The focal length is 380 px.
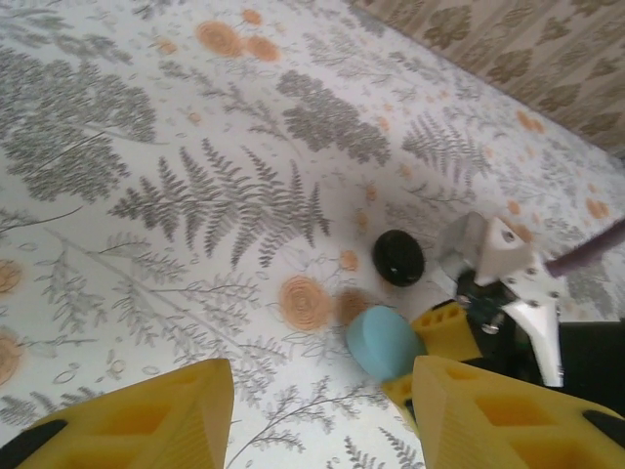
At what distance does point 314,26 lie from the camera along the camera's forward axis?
0.41 meters

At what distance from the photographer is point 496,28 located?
0.55 metres

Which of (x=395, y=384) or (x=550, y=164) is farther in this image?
(x=550, y=164)

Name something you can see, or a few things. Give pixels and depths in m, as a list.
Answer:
- black disc (399, 256): 0.312 m
- case (383, 342): 0.245 m

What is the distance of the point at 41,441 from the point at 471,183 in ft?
1.51

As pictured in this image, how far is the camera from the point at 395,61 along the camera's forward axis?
1.536 ft

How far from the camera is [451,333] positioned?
24.3 cm

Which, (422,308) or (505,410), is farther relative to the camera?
(422,308)

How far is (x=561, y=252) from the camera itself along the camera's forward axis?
498 millimetres

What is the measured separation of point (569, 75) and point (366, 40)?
40.4 cm

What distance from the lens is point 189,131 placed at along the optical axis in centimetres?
27.9

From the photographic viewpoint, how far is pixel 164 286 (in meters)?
0.23

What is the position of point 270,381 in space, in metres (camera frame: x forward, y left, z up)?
(0.238, 0.029, -0.092)

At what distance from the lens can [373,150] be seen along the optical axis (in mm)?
378

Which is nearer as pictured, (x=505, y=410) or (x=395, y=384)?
(x=505, y=410)

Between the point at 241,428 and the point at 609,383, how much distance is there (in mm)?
189

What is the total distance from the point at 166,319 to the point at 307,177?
160mm

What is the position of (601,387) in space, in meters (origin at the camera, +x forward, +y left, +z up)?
(0.174, -0.132, -0.071)
